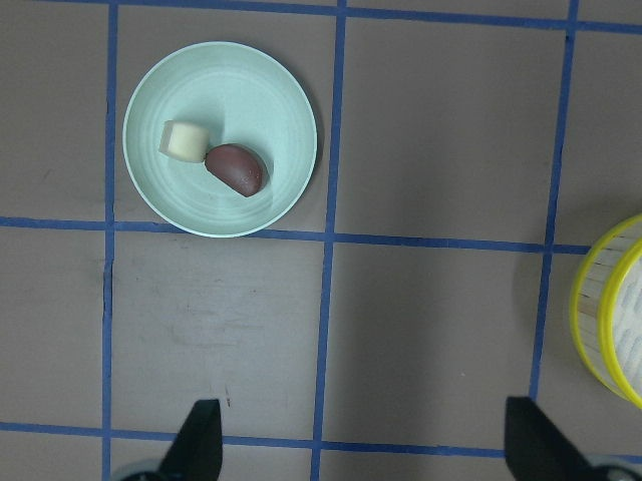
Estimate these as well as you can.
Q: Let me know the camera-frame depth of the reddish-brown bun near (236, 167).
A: about 464mm
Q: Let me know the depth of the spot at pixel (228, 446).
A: about 535mm
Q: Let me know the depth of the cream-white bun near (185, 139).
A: about 446mm
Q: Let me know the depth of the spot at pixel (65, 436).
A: about 535mm
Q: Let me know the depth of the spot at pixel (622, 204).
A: about 508mm
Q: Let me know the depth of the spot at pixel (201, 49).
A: about 473mm
